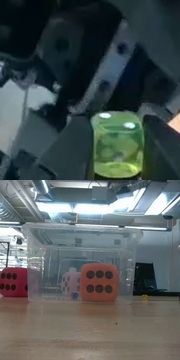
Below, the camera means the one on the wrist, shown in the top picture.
Input: At what distance from the camera does the green die located at <117, 146> appear?
Output: 0.097 metres
Input: So which is further, the surface at <131, 76> or the surface at <168, 154>?
Output: the surface at <131, 76>
Input: Need depth of the surface at <154, 166> from the camera.
Output: 0.087 metres
Input: I want the depth gap: how far behind the surface at <90, 139> is the surface at <124, 42>?
Output: 0.086 metres
Input: Tell me if the surface at <117, 53> is beyond 0.3 metres from the camera. True or false?
Output: false
Input: How far do you reckon the green die located at <117, 146> is from the surface at <131, 76>?
Output: 0.086 metres
